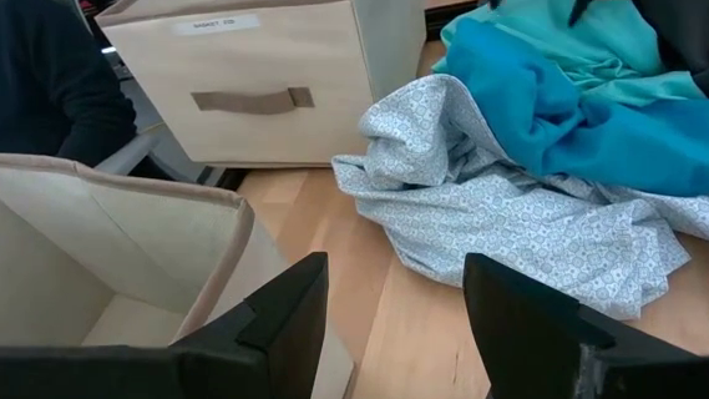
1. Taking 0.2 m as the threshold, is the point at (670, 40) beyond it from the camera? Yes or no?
yes
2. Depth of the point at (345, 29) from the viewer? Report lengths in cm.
35.9 cm
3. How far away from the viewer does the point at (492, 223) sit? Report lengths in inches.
12.2 in
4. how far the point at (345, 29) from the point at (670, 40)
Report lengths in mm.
250 mm
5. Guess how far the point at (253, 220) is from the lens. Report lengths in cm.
18.8 cm
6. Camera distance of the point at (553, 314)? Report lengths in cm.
6.9 cm
